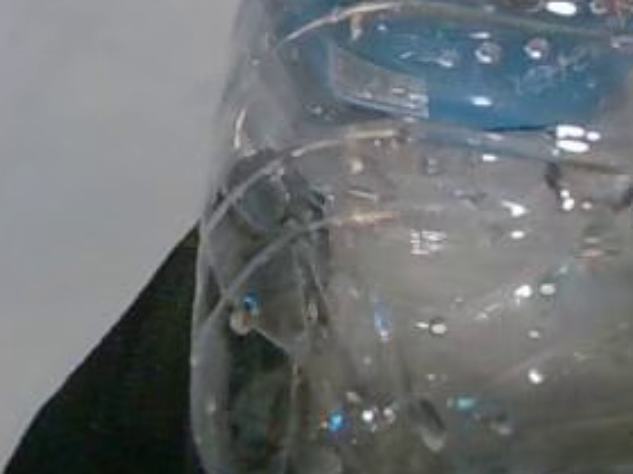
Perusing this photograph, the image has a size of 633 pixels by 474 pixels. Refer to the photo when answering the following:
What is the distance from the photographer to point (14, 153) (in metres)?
0.12

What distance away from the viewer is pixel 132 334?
0.260 ft

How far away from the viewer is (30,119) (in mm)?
127

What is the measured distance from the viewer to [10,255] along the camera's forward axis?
4.43 inches

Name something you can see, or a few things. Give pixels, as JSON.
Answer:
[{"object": "bottle", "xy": [504, 164]}]

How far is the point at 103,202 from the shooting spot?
0.375 ft

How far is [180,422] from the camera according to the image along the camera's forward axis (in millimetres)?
71

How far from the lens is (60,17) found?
13.8cm

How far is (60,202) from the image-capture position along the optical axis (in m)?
0.12
